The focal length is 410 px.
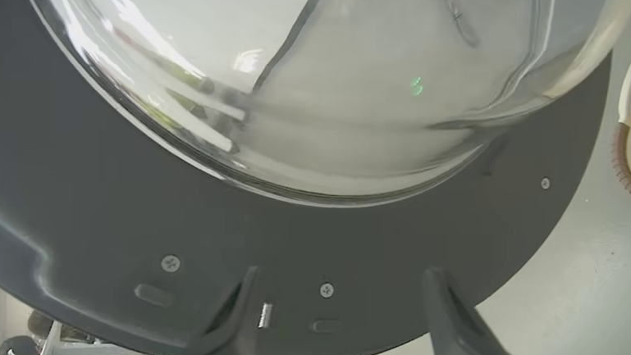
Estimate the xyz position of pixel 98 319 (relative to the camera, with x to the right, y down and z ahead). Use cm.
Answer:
(-8.7, 5.7, 15.8)

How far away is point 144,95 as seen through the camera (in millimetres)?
165

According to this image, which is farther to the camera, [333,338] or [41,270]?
[333,338]

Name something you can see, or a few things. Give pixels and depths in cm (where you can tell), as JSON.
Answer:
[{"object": "grey floor", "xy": [627, 347], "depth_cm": 41.7}, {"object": "bulging clear glass bowl", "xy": [298, 42]}, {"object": "washing machine door", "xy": [52, 190], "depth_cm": 15.5}]

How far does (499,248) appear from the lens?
0.781 ft

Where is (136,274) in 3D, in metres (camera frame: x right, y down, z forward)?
(-0.074, 0.040, 0.165)

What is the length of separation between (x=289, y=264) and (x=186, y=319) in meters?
0.051

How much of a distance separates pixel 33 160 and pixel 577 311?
571mm

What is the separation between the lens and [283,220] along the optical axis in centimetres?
18.8

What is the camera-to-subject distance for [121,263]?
163 mm

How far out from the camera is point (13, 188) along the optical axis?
151 mm

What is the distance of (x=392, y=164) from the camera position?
7.89 inches

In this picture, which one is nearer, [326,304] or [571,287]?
[326,304]

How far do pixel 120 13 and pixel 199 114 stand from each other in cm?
4.5

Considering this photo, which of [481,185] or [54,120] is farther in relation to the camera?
[481,185]

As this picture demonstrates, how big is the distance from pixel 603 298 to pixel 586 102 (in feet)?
1.017

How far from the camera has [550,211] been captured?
0.844 ft

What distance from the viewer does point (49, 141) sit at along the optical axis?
156mm
